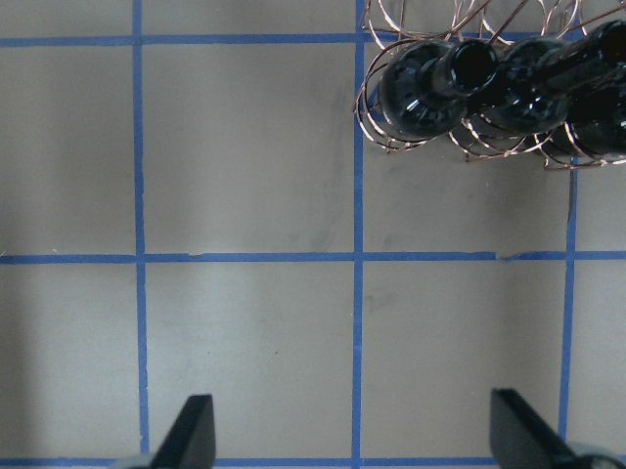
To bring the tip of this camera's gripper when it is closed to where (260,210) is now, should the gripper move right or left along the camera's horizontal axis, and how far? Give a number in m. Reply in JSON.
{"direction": "left", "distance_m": 0.075}

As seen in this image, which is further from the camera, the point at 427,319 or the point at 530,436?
the point at 427,319

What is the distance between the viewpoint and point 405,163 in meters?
0.499

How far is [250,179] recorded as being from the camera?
501 millimetres

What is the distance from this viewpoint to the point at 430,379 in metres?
0.517

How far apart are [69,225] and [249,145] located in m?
0.221

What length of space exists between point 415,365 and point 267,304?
0.182 m

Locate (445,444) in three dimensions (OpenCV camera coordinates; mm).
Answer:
(147, 246, 522)

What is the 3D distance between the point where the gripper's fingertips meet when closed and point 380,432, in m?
0.405

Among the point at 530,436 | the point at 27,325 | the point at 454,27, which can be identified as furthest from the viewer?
the point at 27,325

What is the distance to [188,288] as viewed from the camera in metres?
0.510

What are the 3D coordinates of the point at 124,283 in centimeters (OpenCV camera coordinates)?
(-21.9, 5.9, 50.9)

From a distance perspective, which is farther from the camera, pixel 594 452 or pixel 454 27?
pixel 594 452

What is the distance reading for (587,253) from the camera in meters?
0.506

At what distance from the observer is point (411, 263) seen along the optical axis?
1.663ft

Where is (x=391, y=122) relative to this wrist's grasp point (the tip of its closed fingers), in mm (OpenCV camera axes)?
(47, -146, 198)

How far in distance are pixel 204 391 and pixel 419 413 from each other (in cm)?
24.7

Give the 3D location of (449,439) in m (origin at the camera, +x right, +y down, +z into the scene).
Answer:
(0.151, 0.240, 0.521)

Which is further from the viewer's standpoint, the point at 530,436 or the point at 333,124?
the point at 333,124

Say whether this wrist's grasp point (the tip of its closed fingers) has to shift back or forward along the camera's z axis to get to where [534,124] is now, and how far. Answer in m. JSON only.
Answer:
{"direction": "forward", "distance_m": 0.182}

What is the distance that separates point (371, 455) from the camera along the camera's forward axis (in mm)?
523

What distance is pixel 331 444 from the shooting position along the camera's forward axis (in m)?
0.522

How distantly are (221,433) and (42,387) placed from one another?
0.698ft

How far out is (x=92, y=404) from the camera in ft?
1.703

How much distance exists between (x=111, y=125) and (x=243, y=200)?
16.5 cm

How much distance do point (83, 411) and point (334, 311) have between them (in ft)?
1.024

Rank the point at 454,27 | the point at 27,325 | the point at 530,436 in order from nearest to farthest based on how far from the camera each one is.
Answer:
the point at 530,436
the point at 454,27
the point at 27,325
